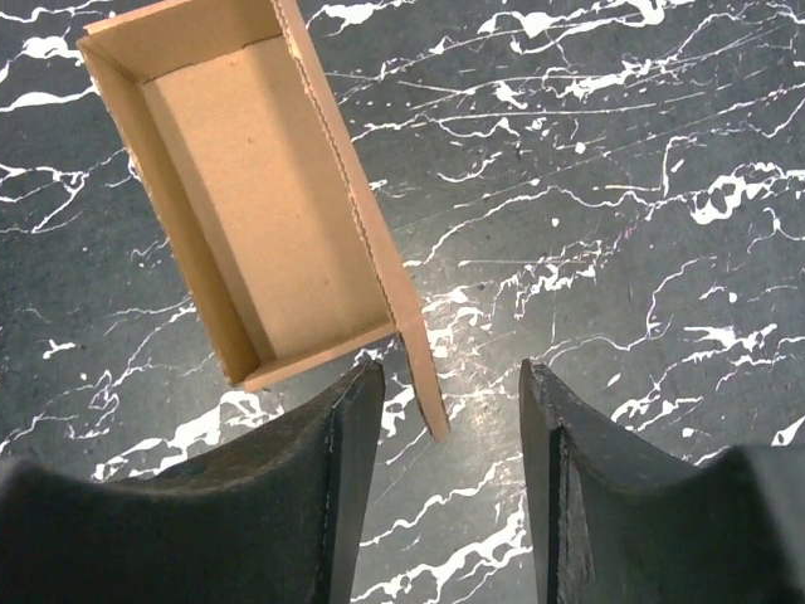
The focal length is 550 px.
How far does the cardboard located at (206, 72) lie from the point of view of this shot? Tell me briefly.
29.9 cm, roughly.
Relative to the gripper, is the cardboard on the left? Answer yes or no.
yes
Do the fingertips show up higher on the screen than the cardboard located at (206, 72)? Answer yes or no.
No.
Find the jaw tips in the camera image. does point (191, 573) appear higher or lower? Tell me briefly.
In the camera image, point (191, 573) appears lower than the jaw tips.
